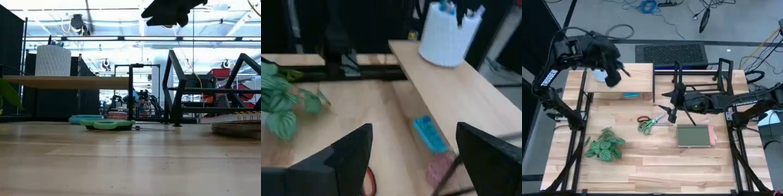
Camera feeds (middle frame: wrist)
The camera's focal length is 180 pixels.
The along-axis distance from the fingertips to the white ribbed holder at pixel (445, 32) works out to 32.6 cm.
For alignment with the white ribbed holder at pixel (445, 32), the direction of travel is right.
